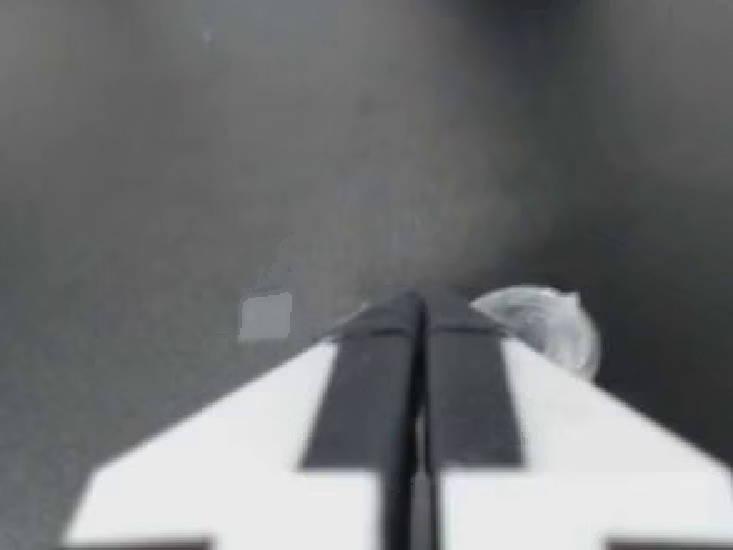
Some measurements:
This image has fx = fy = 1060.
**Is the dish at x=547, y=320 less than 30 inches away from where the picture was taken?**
yes

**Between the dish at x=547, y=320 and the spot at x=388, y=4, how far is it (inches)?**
approx. 9.0 inches

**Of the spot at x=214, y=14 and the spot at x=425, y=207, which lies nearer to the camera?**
the spot at x=425, y=207

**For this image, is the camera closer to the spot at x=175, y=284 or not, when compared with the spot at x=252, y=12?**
yes

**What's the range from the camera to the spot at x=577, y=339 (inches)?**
approx. 13.6 inches

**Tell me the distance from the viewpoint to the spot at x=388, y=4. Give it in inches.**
approx. 20.3 inches

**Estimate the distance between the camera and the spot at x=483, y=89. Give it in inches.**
approx. 17.9 inches

